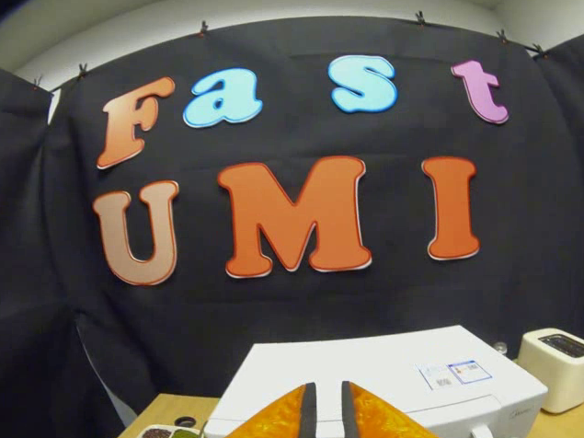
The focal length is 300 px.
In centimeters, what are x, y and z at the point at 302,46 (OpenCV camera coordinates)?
(1.4, -59.6, 74.7)

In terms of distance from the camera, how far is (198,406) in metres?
0.583

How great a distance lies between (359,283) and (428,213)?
0.867 feet

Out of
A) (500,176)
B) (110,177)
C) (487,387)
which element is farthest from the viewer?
(110,177)

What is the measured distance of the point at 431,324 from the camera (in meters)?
0.666

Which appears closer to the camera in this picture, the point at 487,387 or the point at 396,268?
the point at 487,387

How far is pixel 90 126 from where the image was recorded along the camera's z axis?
2.583 feet

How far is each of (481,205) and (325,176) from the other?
41.9cm

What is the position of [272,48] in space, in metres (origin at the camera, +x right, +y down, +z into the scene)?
(-0.072, -0.594, 0.755)

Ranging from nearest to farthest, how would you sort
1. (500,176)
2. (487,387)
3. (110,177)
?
(487,387) < (500,176) < (110,177)

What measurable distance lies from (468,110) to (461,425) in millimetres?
834

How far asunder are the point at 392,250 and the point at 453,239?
0.558ft

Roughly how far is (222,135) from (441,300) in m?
0.754

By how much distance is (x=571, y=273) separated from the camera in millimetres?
595

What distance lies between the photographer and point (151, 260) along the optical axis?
29.20 inches

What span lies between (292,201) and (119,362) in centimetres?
85.7

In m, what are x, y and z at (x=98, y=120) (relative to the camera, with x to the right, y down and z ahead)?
(-0.651, -0.401, 0.783)

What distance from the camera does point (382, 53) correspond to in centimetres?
72.1

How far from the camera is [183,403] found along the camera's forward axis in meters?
0.592

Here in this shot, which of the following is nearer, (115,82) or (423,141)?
(423,141)

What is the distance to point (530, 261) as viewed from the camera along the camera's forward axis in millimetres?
628

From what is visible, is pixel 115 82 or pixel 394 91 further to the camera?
pixel 115 82

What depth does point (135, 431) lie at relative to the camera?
0.436 meters
